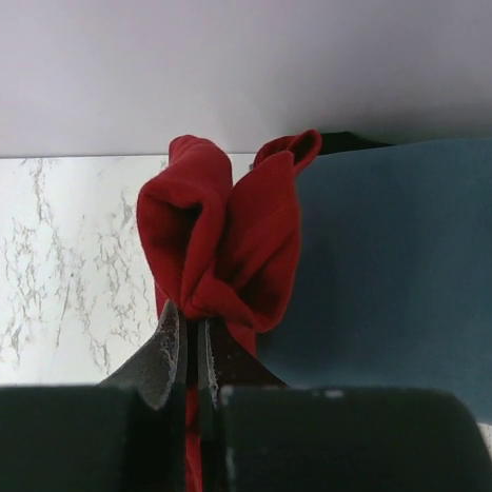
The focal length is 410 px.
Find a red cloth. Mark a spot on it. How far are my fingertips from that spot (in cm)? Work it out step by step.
Where the fingertips would meet: at (195, 311), depth ~ 14.9 cm
Red cloth: at (223, 254), depth ~ 12.8 cm
Forward = object depth - fingertip depth = 12.8 - 14.9 = -2.1 cm
Right of the fingertips ~ 0.9 cm
Down from the fingertips ~ -2.1 cm
Total distance = sqrt(forward**2 + right**2 + down**2) = sqrt((-2.1)**2 + 0.9**2 + (-2.1)**2) = 3.1 cm
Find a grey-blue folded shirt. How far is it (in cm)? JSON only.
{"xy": [413, 286], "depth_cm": 31.2}
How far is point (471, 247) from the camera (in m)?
0.301
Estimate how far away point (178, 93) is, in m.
0.402
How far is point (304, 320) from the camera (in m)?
0.335
